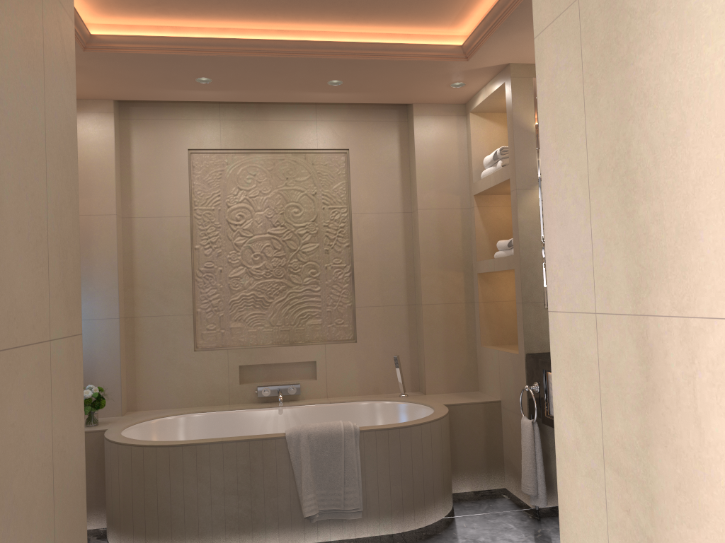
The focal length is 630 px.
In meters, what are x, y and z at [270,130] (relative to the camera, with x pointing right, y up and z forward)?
(-0.62, 0.95, 4.22)

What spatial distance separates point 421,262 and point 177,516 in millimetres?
2142

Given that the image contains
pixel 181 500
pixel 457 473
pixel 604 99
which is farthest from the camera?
pixel 457 473

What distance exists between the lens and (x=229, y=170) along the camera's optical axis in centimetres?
418

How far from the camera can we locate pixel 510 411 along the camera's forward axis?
3.71 metres

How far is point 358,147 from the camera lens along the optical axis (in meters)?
4.31

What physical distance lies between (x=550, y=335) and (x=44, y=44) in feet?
3.84

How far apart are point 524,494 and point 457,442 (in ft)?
1.57

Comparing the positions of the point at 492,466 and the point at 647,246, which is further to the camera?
the point at 492,466

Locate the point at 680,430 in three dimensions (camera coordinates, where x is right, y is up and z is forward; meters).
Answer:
(0.51, -0.25, 1.00)

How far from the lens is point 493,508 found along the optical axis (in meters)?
3.49

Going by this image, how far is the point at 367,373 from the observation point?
14.0 feet

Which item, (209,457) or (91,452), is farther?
(91,452)

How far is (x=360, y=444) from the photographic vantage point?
10.4 feet

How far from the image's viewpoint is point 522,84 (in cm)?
356

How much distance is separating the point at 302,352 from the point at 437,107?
1.89 meters

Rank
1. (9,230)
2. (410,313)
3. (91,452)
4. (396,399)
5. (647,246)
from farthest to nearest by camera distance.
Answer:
(410,313), (396,399), (91,452), (647,246), (9,230)

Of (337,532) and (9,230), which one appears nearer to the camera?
(9,230)

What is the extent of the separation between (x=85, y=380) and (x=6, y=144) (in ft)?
10.6

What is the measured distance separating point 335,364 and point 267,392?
49 centimetres

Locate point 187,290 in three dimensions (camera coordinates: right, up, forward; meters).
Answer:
(-1.13, -0.13, 4.08)

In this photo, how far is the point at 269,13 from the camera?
3.15 metres

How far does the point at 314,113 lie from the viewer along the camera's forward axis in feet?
14.0
